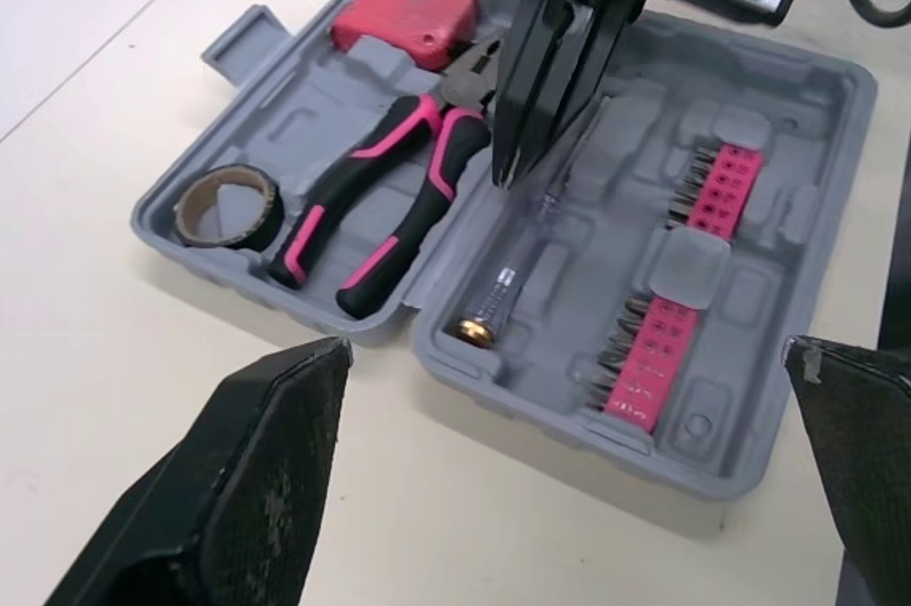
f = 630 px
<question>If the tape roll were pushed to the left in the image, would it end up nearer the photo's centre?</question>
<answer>No</answer>
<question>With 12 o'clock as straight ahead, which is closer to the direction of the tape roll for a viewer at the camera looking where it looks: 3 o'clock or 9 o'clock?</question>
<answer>9 o'clock</answer>
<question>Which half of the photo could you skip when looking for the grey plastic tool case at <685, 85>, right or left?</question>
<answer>Left</answer>
